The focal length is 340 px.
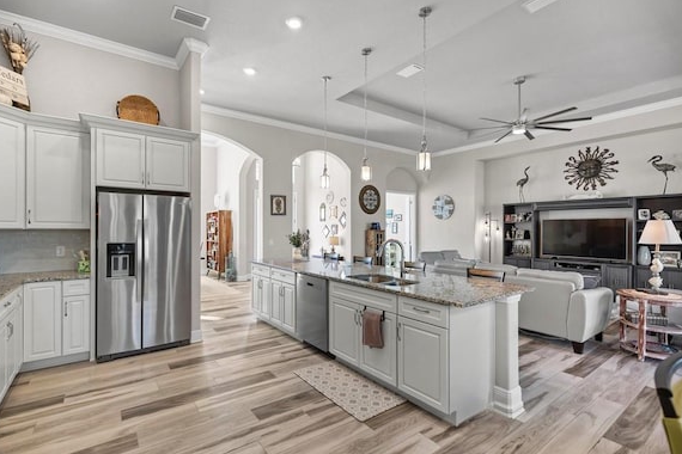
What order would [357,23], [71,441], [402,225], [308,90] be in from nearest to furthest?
1. [71,441]
2. [357,23]
3. [308,90]
4. [402,225]

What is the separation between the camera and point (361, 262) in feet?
16.1

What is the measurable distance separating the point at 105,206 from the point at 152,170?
598 mm

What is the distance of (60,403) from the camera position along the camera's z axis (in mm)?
2558

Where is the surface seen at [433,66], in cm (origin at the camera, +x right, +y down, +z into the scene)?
(123, -214, 468)

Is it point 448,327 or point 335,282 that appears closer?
point 448,327

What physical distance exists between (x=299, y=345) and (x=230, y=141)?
4.01 metres

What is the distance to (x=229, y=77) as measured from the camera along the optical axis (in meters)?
4.74

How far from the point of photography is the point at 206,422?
2.37 m

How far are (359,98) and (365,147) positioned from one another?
2.26 metres

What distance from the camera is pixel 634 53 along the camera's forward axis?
4.35 meters

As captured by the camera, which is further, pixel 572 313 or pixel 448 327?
pixel 572 313

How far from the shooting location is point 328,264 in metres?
4.42

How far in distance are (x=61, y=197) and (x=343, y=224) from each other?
5.99 metres

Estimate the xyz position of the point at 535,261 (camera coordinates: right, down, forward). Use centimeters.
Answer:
(408, 72, 740)

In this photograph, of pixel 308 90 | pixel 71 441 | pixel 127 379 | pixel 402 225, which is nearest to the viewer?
pixel 71 441

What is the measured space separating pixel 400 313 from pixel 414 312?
0.14 metres

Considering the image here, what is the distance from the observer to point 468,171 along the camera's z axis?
8.59 meters

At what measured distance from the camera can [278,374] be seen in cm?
314

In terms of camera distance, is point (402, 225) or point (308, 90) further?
point (402, 225)

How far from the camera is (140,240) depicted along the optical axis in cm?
346

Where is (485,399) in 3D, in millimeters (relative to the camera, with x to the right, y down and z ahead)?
(1059, 1275, 2562)

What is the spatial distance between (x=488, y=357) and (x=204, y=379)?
2.38 m
